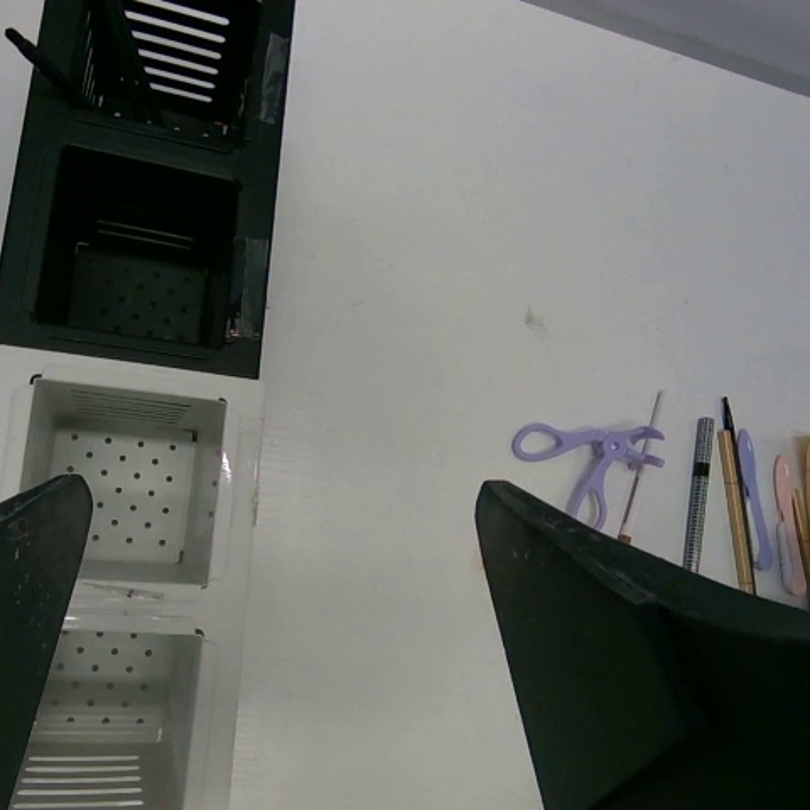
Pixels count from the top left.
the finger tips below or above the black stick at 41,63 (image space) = below
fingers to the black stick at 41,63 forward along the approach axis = 17.8 centimetres
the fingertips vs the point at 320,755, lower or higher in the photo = higher
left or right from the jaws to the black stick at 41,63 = left
